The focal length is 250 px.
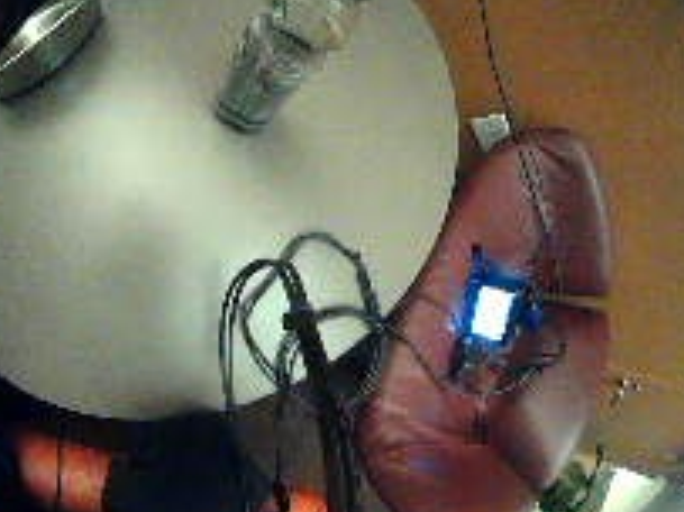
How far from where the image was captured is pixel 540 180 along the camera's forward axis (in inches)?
18.34

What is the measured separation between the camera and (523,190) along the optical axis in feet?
1.571

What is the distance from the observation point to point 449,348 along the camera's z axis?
38.9cm

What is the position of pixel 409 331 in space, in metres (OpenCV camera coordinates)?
(0.100, 0.110, 0.356)

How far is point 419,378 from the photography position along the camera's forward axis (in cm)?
34.1

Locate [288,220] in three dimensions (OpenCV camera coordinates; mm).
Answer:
(-54, -37, 255)

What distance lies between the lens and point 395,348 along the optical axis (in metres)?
0.341

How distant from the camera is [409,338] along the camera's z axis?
0.348 m

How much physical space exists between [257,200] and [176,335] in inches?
5.70

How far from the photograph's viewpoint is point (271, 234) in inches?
9.64

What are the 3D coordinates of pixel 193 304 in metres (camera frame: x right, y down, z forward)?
(-0.131, 0.040, 0.200)

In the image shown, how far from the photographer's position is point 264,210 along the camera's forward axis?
0.790 feet

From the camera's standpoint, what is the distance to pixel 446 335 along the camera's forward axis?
0.387m
